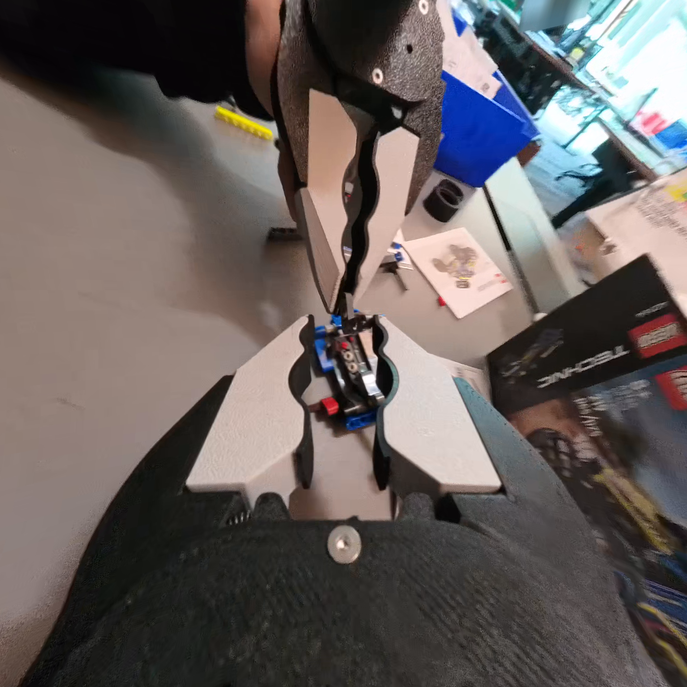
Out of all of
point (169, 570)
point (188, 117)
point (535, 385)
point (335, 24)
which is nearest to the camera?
point (169, 570)

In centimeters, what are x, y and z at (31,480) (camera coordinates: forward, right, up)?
(12.4, -13.4, -5.9)

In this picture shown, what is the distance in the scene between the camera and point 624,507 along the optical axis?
15.5 cm

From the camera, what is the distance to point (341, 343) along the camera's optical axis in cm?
19.9

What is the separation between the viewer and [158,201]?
0.22 metres

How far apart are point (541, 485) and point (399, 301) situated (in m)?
0.23

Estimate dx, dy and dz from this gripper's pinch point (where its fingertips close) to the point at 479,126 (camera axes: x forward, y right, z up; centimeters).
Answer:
(25.0, 18.9, 28.8)

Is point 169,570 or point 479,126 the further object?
point 479,126

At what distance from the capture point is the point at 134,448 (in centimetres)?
14.4

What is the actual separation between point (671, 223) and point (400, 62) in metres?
0.29

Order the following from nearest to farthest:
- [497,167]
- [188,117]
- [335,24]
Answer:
[335,24] < [188,117] < [497,167]

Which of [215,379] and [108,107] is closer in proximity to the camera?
[215,379]

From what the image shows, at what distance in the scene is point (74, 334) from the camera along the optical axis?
0.16m

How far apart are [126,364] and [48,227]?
0.10 m

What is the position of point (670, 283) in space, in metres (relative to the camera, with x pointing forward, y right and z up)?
(0.237, 0.269, 0.049)

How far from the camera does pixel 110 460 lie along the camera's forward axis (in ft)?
0.45

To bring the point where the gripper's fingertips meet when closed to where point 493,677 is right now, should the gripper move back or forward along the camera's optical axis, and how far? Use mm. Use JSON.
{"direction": "back", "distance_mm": 116}

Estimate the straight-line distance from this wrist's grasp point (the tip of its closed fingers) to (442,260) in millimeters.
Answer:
234

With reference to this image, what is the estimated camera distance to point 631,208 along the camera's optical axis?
0.926 ft

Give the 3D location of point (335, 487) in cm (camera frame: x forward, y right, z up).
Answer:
(17.4, -0.5, -8.7)

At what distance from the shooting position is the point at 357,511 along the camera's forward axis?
17.2 centimetres

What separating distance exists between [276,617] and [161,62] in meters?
0.31

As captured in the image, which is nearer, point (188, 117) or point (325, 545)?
point (325, 545)

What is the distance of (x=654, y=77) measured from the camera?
12.486 ft

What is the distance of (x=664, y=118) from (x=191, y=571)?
644.7cm

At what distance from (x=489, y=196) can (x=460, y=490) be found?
576 millimetres

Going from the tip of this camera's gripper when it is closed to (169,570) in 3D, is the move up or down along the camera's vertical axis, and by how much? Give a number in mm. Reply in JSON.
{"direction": "down", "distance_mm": 51}
